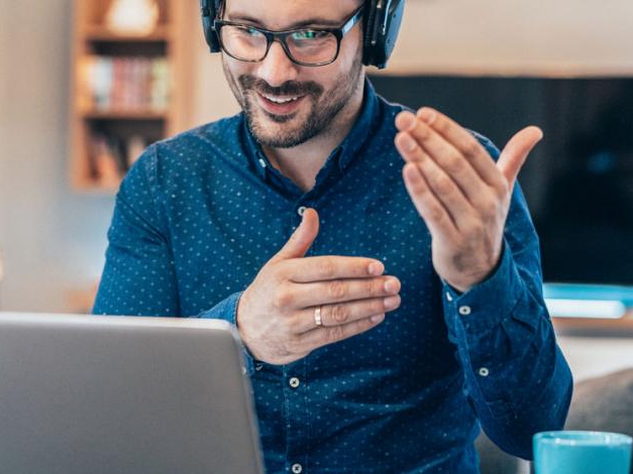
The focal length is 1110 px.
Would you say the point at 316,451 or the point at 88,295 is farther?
the point at 88,295

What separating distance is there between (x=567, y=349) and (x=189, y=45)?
1.97 meters

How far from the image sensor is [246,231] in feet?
4.81

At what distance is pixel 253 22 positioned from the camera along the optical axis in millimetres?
1353

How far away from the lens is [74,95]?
450 cm

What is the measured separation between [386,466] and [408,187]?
0.52 metres

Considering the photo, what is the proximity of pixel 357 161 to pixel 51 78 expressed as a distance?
139 inches

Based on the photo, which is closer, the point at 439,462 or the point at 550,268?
the point at 439,462

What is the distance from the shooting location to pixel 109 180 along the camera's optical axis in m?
4.53

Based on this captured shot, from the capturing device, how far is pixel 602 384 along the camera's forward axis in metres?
1.73

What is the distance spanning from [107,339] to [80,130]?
3789 mm

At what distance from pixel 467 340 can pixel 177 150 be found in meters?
0.58

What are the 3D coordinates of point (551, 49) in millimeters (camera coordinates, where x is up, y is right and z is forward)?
(748, 939, 4427)

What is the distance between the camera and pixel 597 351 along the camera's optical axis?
410cm

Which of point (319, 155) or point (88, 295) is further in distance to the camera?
point (88, 295)

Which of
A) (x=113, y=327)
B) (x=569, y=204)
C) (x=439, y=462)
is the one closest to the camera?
(x=113, y=327)

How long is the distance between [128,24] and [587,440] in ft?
12.6

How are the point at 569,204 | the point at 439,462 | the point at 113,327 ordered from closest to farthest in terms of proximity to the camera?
the point at 113,327, the point at 439,462, the point at 569,204

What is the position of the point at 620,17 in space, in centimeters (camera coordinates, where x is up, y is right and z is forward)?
(87, 120, 436)

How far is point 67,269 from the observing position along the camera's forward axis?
4781mm

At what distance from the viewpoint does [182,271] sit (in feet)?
4.79

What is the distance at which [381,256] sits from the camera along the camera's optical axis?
1.40 meters

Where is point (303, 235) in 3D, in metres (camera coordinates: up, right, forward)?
(0.00, -0.01, 1.09)
